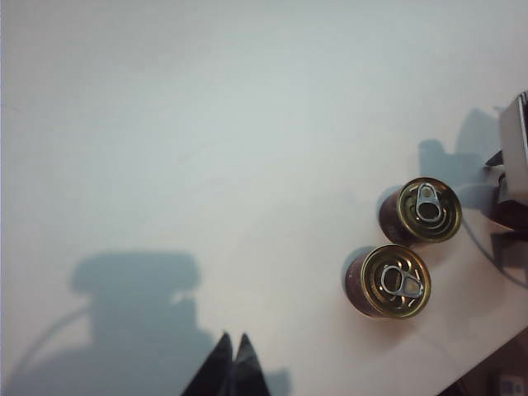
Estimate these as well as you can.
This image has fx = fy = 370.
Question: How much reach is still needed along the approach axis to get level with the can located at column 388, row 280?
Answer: approx. 0.148m

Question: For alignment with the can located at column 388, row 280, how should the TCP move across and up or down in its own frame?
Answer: right: 0.094m and down: 0.107m

